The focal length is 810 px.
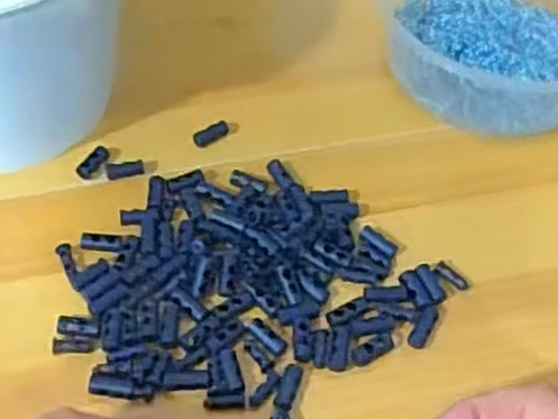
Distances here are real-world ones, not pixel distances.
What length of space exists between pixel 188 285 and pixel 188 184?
5.8 centimetres

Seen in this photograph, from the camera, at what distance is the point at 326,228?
372 millimetres

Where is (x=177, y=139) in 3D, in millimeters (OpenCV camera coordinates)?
(-50, -35, 402)

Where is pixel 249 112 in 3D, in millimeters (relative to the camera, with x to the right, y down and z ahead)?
(-15, -49, 417)

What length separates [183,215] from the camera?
0.370m

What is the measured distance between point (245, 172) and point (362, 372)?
11.3 centimetres

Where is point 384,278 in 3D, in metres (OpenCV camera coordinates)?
(0.046, 0.030, 0.361)

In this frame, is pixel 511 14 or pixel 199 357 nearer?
pixel 199 357

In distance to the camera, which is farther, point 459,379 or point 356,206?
point 356,206

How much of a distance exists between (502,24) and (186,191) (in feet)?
0.670

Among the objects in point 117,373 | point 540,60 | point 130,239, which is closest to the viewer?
point 117,373

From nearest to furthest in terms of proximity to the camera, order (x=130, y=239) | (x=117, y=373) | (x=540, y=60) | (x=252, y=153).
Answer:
(x=117, y=373) → (x=130, y=239) → (x=252, y=153) → (x=540, y=60)

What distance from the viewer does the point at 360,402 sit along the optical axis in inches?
12.92

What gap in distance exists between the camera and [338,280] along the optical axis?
358 millimetres

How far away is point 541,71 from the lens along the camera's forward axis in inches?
17.06

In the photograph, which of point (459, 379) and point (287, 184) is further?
point (287, 184)

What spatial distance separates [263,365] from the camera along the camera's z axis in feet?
1.088

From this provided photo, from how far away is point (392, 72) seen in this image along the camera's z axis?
433mm

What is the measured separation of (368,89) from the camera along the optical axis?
42.8 centimetres

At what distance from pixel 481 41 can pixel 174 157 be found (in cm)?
17.8

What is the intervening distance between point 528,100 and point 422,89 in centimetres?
5.2

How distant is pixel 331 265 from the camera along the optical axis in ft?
1.187

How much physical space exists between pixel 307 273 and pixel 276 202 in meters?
0.040
